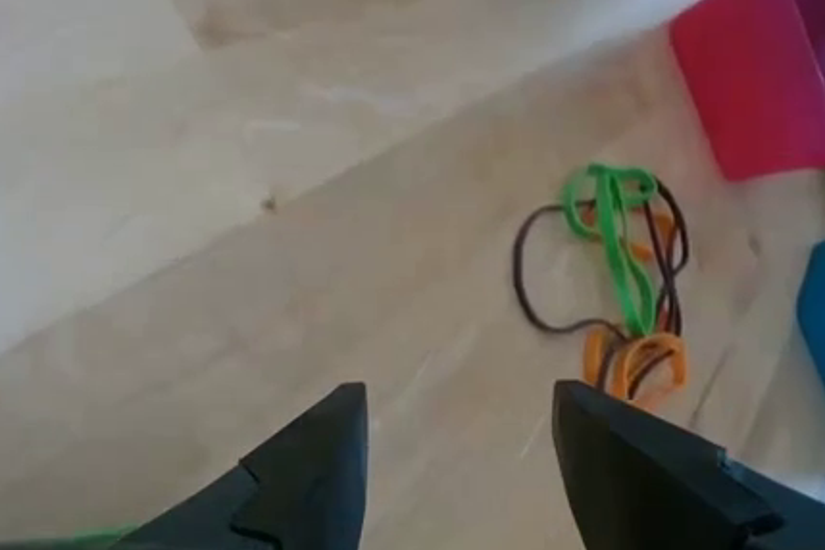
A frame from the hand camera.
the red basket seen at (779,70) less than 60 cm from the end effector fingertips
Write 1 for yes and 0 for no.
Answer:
1
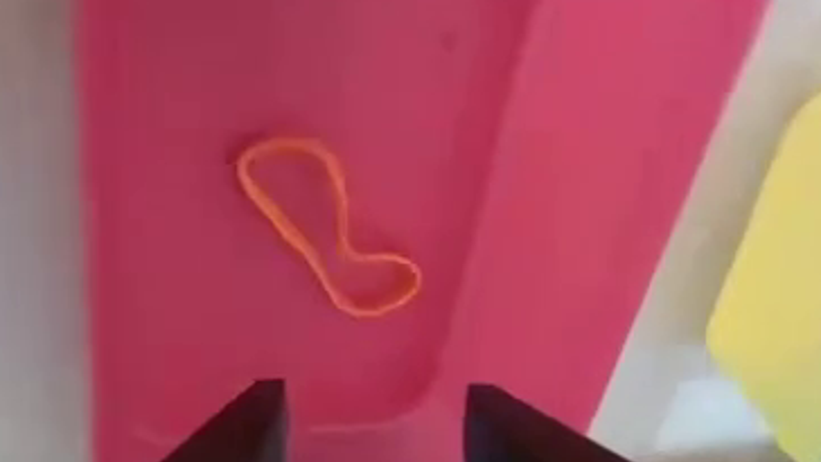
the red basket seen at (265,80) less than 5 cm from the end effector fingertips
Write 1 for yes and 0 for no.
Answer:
0
